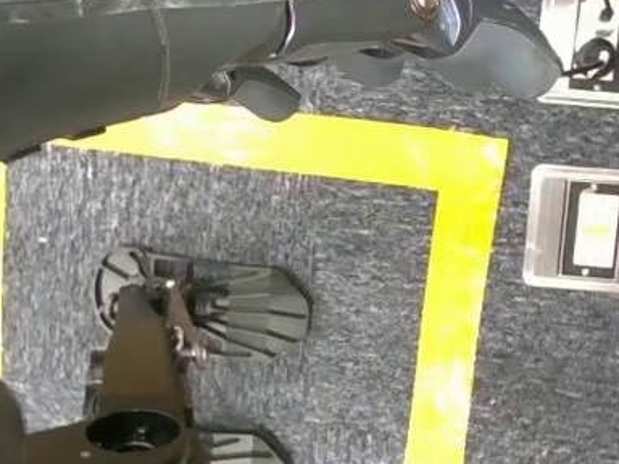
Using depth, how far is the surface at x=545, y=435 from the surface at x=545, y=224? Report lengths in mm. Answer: Approx. 225mm
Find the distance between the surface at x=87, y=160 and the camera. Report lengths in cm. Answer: Approx. 76.0cm
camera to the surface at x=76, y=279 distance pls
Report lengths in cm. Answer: Approx. 78.5cm
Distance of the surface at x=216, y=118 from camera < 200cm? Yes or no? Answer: Yes
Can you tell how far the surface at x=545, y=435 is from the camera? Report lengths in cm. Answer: Approx. 70.9cm
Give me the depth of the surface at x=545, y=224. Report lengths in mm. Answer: Approx. 679mm
